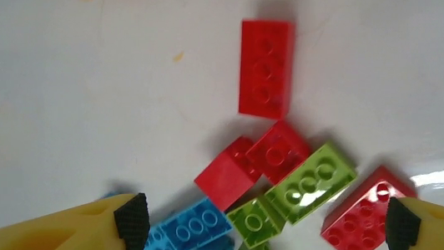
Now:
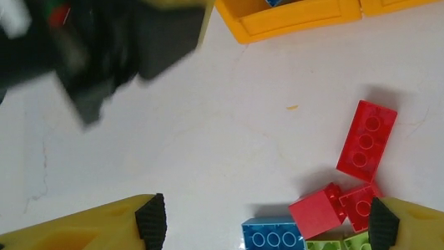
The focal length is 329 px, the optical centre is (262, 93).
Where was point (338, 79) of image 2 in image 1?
[216, 4]
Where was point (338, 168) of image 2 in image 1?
[240, 112]
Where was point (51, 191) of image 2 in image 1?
out of view
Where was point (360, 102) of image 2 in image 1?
[244, 24]
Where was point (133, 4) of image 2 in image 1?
out of view
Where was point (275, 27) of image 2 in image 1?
out of view
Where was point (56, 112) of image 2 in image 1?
out of view
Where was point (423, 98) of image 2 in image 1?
out of view
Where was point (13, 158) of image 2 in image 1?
out of view
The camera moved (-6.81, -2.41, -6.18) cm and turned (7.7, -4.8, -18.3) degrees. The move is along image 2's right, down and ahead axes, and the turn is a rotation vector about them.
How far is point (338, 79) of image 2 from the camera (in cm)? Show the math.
In image 1: (216, 4)
Lens distortion: small
Without the rotation = (216, 4) rotated by (-7.7, 4.8, 18.3) degrees = (267, 44)
Parallax in x = 267 − 338 = -71 px
Pixels from centre = 267 − 262 = 5 px
Depth = (focal length × move right − pixels from centre × move ahead) ÷ parallax = (329 × (-6.81) − 5 × (-6.18)) ÷ (-71) = (-2240.49 − (-30.9)) ÷ (-71) = -2209.59 ÷ (-71) = 31.1 cm
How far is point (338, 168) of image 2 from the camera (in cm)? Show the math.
In image 1: (240, 112)
Lens distortion: small
Without the rotation = (240, 112) rotated by (-7.7, 4.8, 18.3) degrees = (255, 152)
Parallax in x = 255 − 338 = -83 px
Pixels from centre = 255 − 262 = -7 px
Depth = (focal length × move right − pixels from centre × move ahead) ÷ parallax = (329 × (-6.81) − (-7) × (-6.18)) ÷ (-83) = (-2240.49 − 43.26) ÷ (-83) = -2283.75 ÷ (-83) = 27.5 cm
